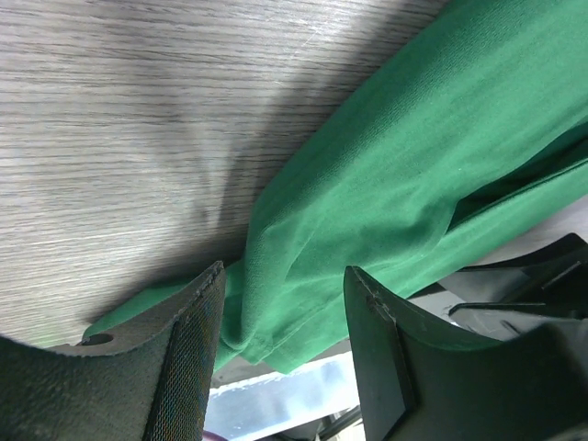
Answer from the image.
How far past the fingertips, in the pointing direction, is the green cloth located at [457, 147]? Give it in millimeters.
around 47 millimeters
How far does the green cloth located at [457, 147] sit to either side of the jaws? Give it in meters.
right by 0.077 meters
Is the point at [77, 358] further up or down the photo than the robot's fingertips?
down
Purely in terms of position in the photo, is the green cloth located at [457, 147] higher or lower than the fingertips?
higher
